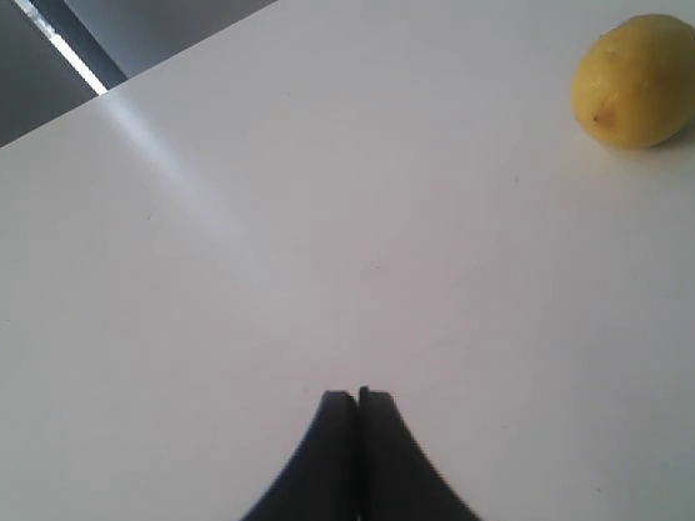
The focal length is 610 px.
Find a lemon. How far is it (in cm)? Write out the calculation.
Location: (640, 81)
Opposite edges: (610, 32), (673, 137)
Size in the image = sqrt((673 - 610)**2 + (137 - 32)**2) = 122 px
Physical size ~ 5.6 cm
Depth = focal length * physical size / size in the image = 610 * 5.6 / 122 = 28.0 cm
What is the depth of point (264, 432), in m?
0.290
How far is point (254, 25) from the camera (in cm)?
67.7
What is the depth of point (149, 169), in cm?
54.8
